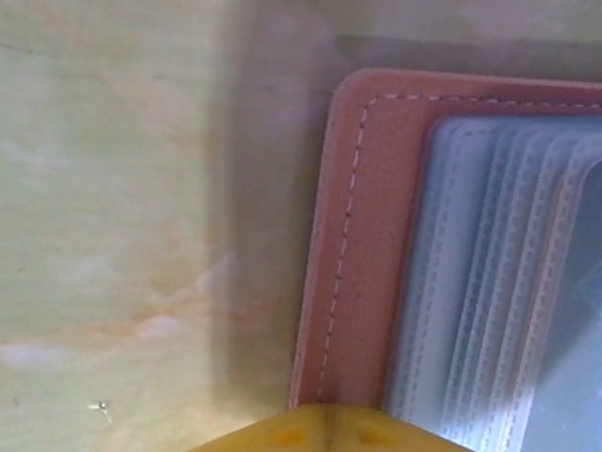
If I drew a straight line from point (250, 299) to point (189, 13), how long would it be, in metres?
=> around 0.037 metres
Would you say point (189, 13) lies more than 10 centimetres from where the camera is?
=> no
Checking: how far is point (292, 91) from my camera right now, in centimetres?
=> around 7.6 centimetres
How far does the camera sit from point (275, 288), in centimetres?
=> around 8.5 centimetres
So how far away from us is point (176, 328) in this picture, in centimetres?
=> around 8.2 centimetres
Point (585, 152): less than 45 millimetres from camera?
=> no
